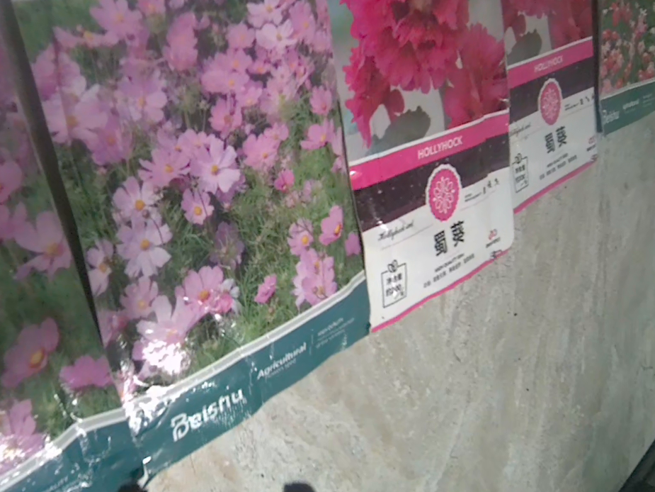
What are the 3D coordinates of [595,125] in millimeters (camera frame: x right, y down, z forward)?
(163, -72, 351)

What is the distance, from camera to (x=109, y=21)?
0.118 m

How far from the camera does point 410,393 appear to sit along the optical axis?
237mm

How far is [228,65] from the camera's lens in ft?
0.478

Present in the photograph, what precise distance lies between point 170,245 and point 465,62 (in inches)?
6.70

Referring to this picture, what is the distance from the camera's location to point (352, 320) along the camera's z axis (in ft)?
0.661

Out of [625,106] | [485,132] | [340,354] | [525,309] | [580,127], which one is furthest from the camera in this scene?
[625,106]

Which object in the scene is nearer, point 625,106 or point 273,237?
point 273,237

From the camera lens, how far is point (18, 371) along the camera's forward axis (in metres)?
0.109

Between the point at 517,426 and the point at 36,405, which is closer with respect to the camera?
the point at 36,405

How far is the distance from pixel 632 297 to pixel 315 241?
1.089 feet

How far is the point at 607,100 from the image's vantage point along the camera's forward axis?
35.9 centimetres

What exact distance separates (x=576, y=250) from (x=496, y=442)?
128mm

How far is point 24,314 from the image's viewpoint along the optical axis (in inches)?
4.27

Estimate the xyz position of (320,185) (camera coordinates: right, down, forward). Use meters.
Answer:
(-0.004, -0.021, 0.180)

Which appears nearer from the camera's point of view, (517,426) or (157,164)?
(157,164)

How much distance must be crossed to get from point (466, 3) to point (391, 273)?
0.400 feet

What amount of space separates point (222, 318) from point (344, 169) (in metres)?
0.073

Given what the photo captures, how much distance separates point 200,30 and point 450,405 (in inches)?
8.15

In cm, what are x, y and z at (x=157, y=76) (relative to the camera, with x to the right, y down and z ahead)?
(-5.0, -4.6, 13.0)

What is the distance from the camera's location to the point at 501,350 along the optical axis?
0.292 m

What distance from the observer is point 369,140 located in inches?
7.85

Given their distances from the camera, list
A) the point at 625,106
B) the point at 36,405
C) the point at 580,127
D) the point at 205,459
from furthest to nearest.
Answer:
the point at 625,106, the point at 580,127, the point at 205,459, the point at 36,405
